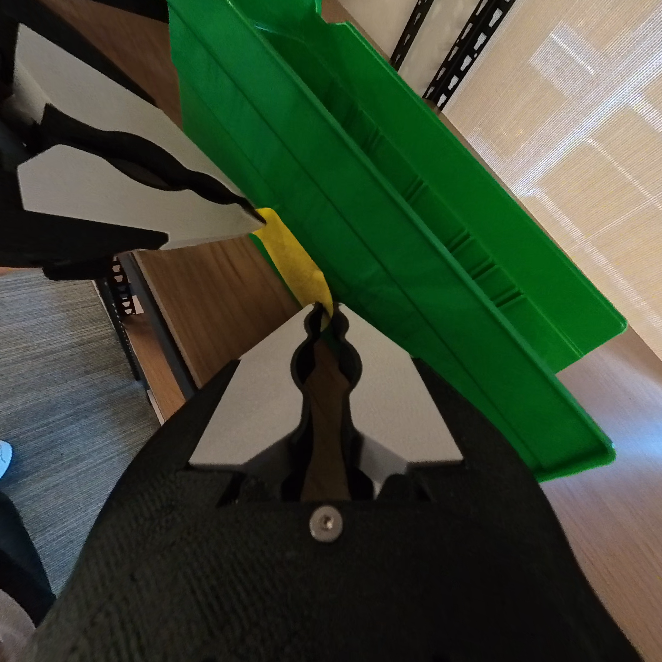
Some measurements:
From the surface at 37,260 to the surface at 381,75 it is 8.8 inches.
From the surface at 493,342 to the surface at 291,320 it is 3.1 inches.
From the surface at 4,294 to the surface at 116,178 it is 61.5 inches.
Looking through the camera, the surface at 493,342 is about 4.0 inches away.
